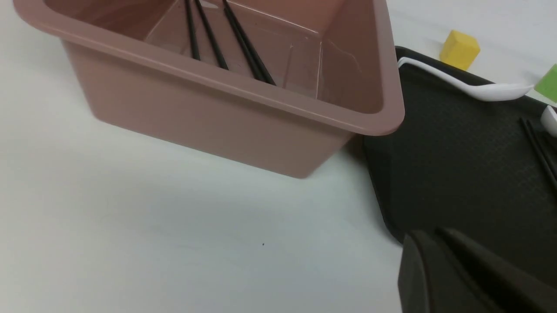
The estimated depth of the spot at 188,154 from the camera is 11 in.
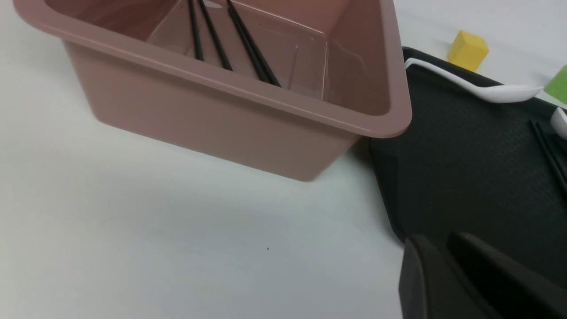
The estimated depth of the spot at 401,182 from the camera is 12 in.
